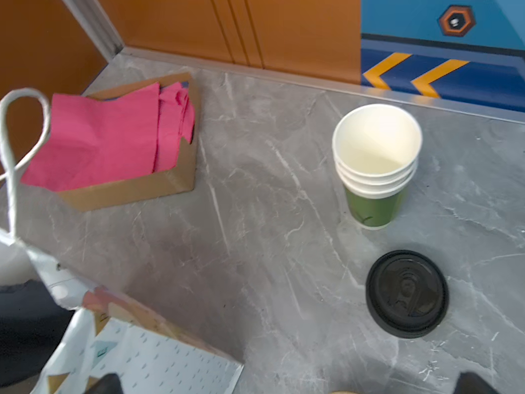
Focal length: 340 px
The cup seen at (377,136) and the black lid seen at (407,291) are 6.4 inches apart.
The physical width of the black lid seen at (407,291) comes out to 3.4 inches.
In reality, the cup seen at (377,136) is 3.2 inches wide.
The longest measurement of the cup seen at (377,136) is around 5.4 inches.
